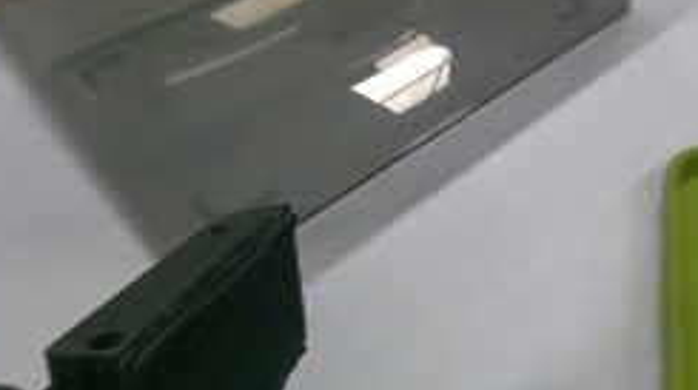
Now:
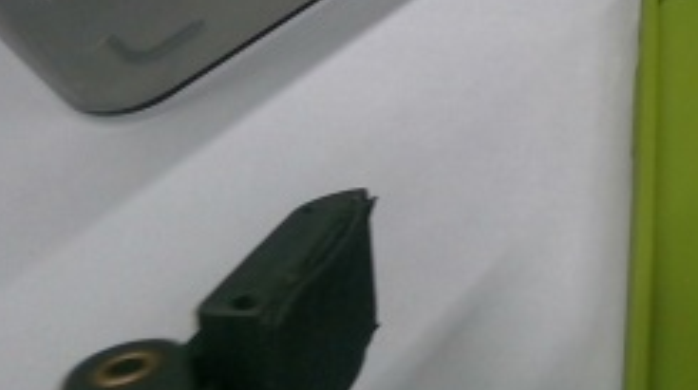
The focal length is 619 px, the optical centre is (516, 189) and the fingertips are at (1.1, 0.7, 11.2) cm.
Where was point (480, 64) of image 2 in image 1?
[523, 236]
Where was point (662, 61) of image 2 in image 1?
[684, 240]
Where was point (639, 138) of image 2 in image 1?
[668, 309]
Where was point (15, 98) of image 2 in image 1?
[106, 254]
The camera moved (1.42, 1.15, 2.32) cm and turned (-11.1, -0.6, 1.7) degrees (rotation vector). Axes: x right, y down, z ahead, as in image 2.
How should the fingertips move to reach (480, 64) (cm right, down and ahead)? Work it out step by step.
Same point in image 1: (523, 236)
Lens distortion: small
Without the rotation = (523, 236) rotated by (11.1, 0.6, -1.7) degrees = (529, 115)
Disparity in y = 115 - 64 = 51 px
Pixels from centre = 115 - 189 = -74 px
Depth = (focal length * move down - pixels from centre * move ahead) / disparity = (619 * 1.15 - (-74) * 2.32) / 51 = (711.85 - (-171.68)) / 51 = 883.53 / 51 = 17.3 cm
Right of the camera = (x - centre x) * depth / focal length = (480 - 516) * 17.3 / 619 = -1.0 cm
Down from the camera = (y - centre y) * depth / focal length = (64 - 189) * 17.3 / 619 = -3.5 cm
Offset = (right, down, depth) - fingertips = (-1.0, -3.5, 17.3) - (1.1, 0.7, 11.2) = (-2.1, -4.2, 6.1) cm
Between the fingers? no
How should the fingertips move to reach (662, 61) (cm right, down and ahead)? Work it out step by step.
Same point in image 1: (684, 240)
Lens distortion: small
Without the rotation = (684, 240) rotated by (11.1, 0.6, -1.7) degrees = (691, 115)
Disparity in y = 115 - 61 = 54 px
Pixels from centre = 115 - 189 = -74 px
Depth = (focal length * move down - pixels from centre * move ahead) / disparity = (619 * 1.15 - (-74) * 2.32) / 54 = (711.85 - (-171.68)) / 54 = 883.53 / 54 = 16.4 cm
Right of the camera = (x - centre x) * depth / focal length = (662 - 516) * 16.4 / 619 = 3.9 cm
Down from the camera = (y - centre y) * depth / focal length = (61 - 189) * 16.4 / 619 = -3.4 cm
Offset = (right, down, depth) - fingertips = (3.9, -3.4, 16.4) - (1.1, 0.7, 11.2) = (2.8, -4.1, 5.2) cm
Between the fingers? no
